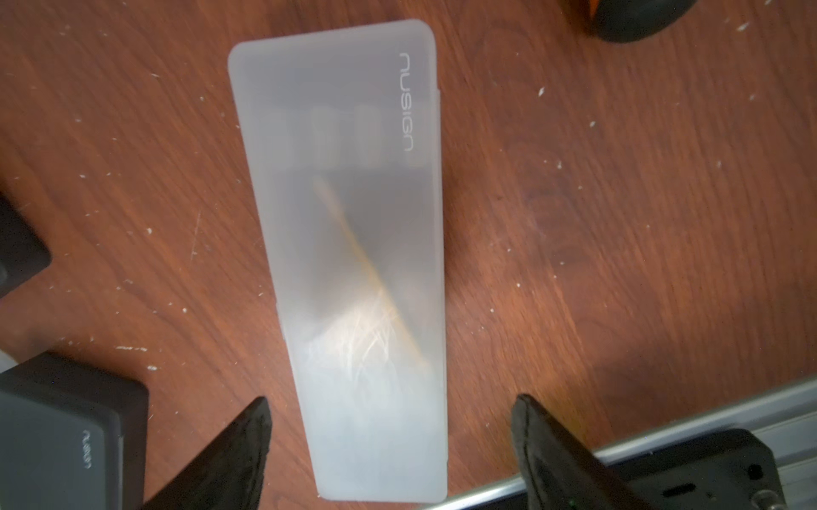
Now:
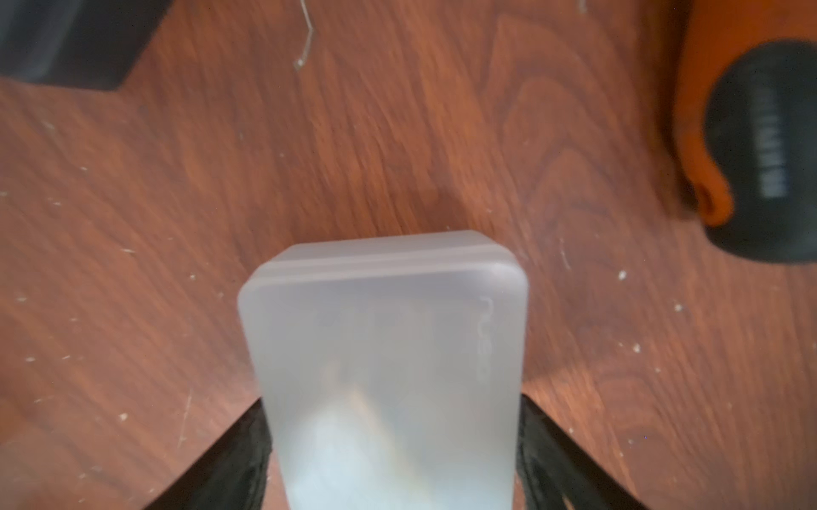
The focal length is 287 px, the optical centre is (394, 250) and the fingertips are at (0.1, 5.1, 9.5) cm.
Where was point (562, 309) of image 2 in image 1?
[493, 125]
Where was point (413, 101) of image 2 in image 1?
out of view
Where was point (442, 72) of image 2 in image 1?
out of view
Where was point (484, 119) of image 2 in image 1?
out of view
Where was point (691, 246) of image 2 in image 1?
[598, 61]
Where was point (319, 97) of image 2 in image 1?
out of view
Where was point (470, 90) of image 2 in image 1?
out of view
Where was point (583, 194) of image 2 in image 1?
[502, 13]
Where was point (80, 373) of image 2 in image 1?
[118, 188]
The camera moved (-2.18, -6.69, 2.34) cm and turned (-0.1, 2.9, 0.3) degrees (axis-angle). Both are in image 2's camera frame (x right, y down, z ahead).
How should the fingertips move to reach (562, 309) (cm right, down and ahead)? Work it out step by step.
In image 1: (493, 125)
Lens distortion: small
Corrected for the turn = (493, 125) rotated by (0.1, -2.9, -0.3) degrees = (476, 126)
Disparity in y = 126 - 309 = -183 px
Pixels from centre = 126 - 250 = -124 px
Depth = (focal length · move down - pixels from centre · move ahead) / disparity = (287 · (-6.69) - (-124) · 2.34) / (-183) = (-1920.03 - (-290.16)) / (-183) = -1629.87 / (-183) = 8.9 cm
Right of the camera ≈ 5.3 cm
Down from the camera ≈ 1.7 cm
From the fingertips = (right, down, depth) - fingertips = (5.3, 1.7, 8.9) - (0.1, 5.1, 9.5) = (5.2, -3.4, -0.6) cm
Between the fingers? no
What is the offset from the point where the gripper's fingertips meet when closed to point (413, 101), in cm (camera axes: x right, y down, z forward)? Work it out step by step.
In image 1: out of view, so can't triangulate
Depth ≈ 7.8 cm
Right of the camera ≈ 0.5 cm
Down from the camera ≈ -3.8 cm
From the fingertips = (right, down, depth) - fingertips = (0.5, -3.8, 7.8) - (0.1, 5.1, 9.5) = (0.4, -8.9, -1.7) cm
Between the fingers? no
